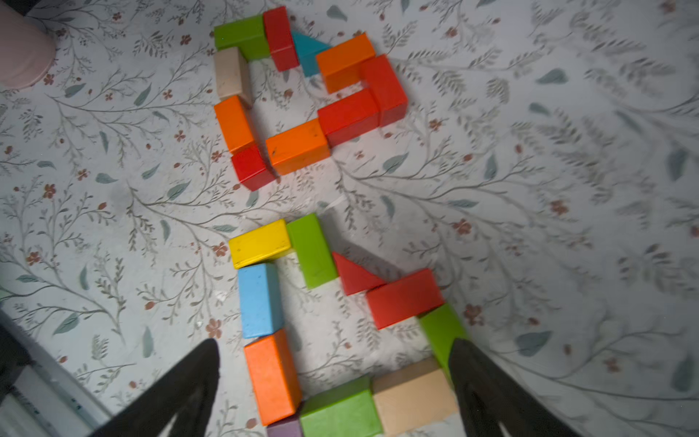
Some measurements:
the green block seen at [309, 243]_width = 2.9 centimetres
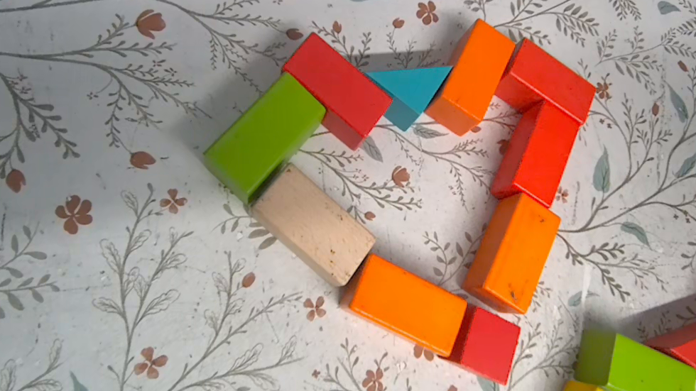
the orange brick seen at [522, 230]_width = 3.7 centimetres
